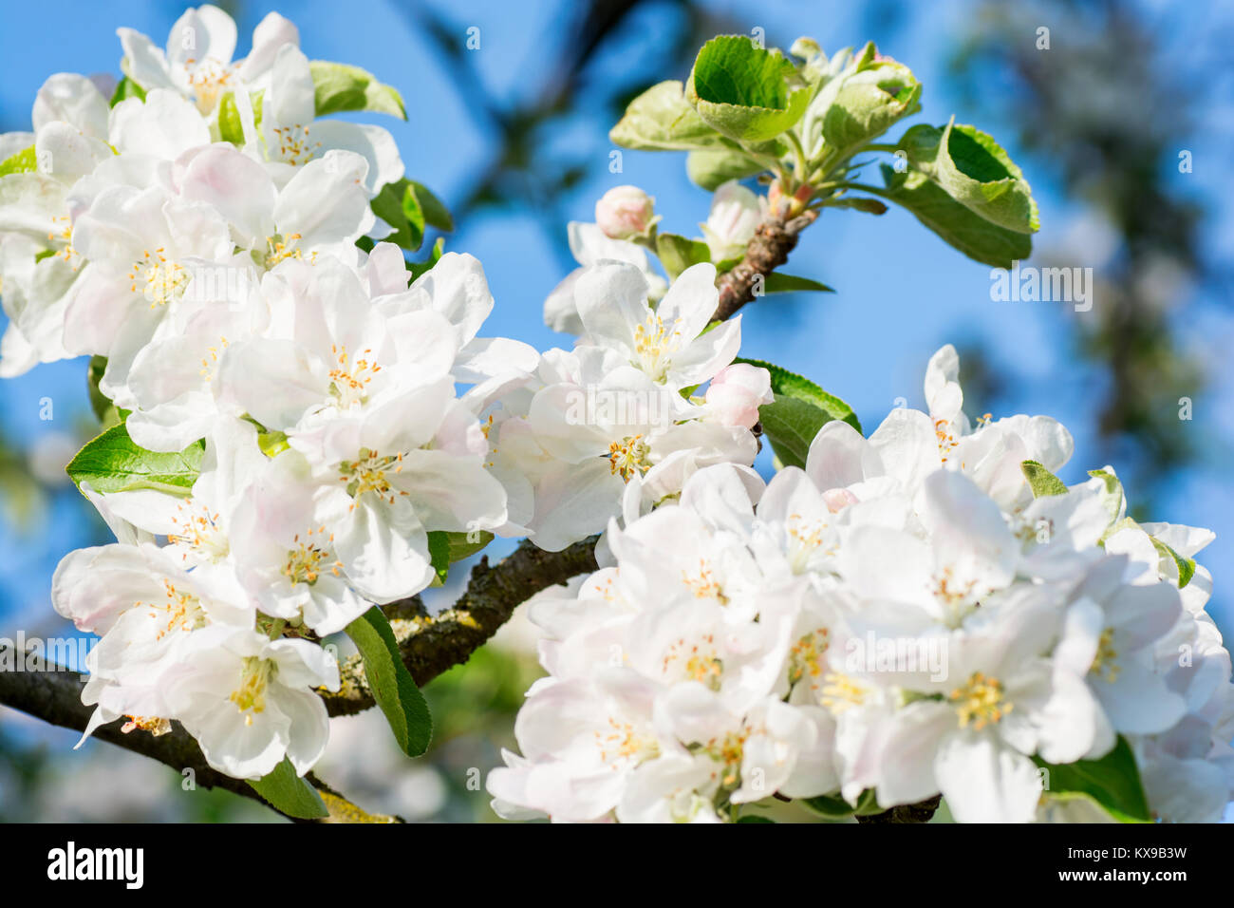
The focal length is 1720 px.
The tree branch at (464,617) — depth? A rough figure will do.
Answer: 40cm
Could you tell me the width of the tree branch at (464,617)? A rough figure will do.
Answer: 1cm
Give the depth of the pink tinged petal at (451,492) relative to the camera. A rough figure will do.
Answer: 32cm
